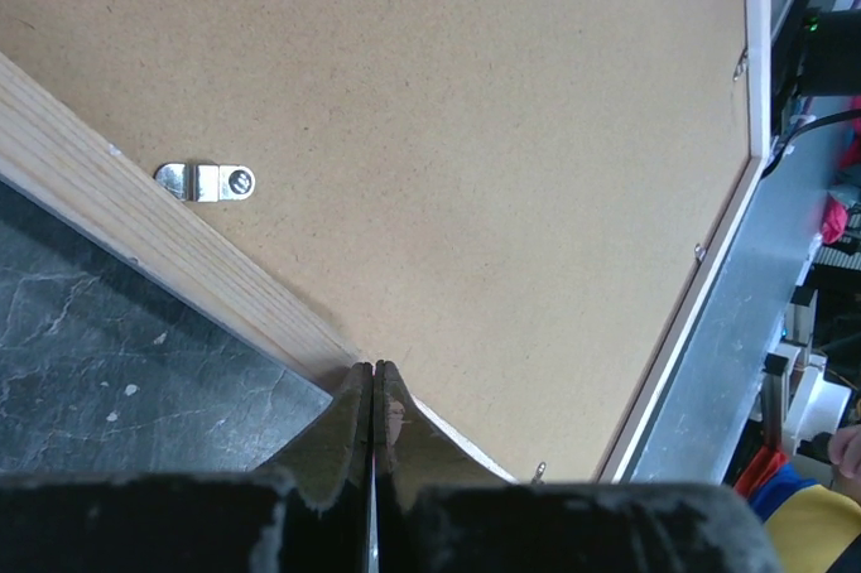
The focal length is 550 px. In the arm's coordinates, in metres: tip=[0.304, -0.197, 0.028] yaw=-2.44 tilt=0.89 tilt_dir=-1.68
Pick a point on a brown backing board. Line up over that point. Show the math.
Brown backing board: pixel (494, 145)
Going straight down, the gripper lands at: (334, 355)
Error right in the picture ≈ 0.072 m
Error up in the picture ≈ 0.057 m
Picture right, in the arm's axes = (cos(yaw), sin(yaw)) = (cos(-2.44), sin(-2.44)) = (-0.764, -0.645)
Picture up, in the arm's axes = (-sin(yaw), cos(yaw)) = (0.645, -0.764)
Move = error right * picture right + error up * picture up = 0.072 * (-0.764, -0.645) + 0.057 * (0.645, -0.764) = (-0.018, -0.090) m
Goal = tip + move = (0.304, -0.197) + (-0.018, -0.090) = (0.286, -0.287) m
Length of the move = sqrt((-0.018)^2 + (-0.090)^2) = 0.092 m
Lined up to begin with (within 0.02 m)? 0.092 >= 0.02, so no
